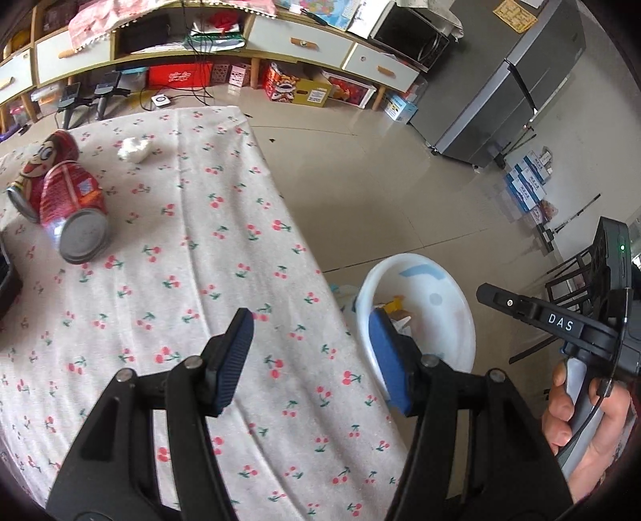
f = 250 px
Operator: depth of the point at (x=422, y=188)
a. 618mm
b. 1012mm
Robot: b.
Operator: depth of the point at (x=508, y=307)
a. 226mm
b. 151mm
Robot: b.
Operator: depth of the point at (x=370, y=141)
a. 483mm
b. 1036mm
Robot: b.
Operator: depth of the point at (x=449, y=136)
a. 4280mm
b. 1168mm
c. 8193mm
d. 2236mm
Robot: b.
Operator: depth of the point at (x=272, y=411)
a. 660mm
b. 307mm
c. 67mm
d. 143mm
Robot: d.
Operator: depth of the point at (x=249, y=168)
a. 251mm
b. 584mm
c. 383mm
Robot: a.
